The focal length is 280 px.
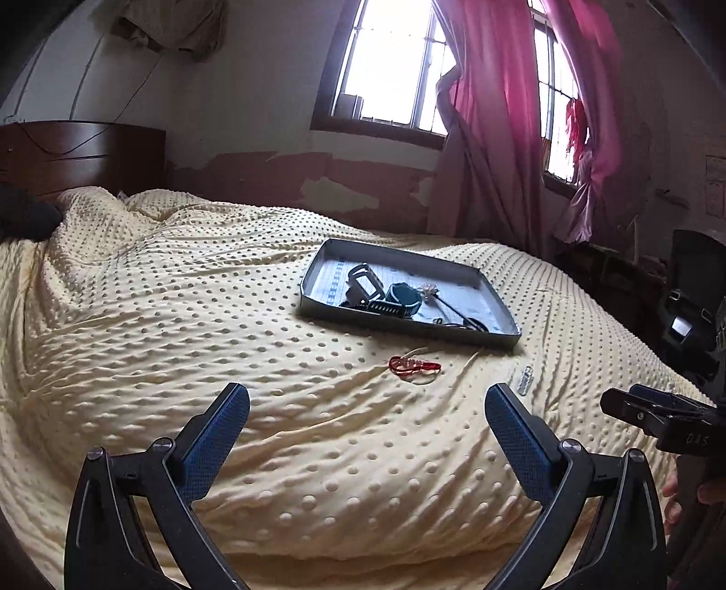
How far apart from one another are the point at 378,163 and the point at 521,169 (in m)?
0.675

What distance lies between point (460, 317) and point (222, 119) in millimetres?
1472

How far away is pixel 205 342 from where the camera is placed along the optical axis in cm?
25.1

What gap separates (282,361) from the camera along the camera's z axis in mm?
265

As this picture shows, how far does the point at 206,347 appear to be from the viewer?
246mm

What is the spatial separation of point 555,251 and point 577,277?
0.668ft

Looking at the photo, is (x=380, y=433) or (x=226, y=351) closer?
(x=380, y=433)

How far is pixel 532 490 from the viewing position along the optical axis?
0.200ft

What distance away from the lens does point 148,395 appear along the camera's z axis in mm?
173

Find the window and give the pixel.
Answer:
(390, 64)

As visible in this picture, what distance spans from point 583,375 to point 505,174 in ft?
3.539

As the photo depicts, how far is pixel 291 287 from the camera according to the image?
441 millimetres

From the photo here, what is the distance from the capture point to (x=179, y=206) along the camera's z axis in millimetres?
666

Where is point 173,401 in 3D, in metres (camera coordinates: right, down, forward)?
(-0.156, 0.078, 0.178)

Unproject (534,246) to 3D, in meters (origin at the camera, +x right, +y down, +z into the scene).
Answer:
(0.812, -0.286, 1.138)

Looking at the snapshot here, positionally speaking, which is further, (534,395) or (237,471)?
(534,395)

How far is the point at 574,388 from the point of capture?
29.6 centimetres

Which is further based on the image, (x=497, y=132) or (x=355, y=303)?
(x=497, y=132)
